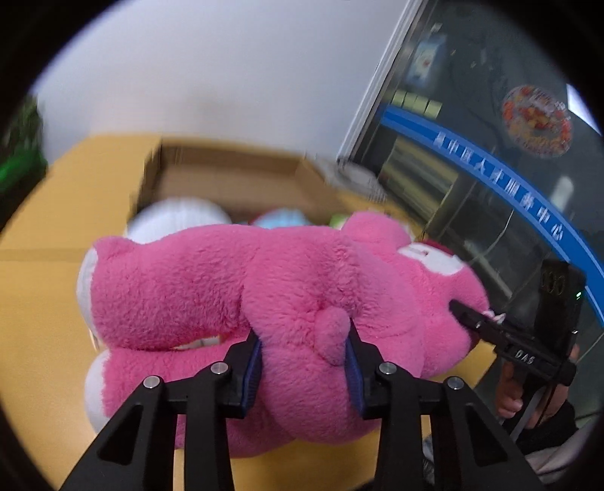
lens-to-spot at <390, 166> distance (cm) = 102.9
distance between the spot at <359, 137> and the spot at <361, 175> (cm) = 30.3
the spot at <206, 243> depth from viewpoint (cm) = 10.9
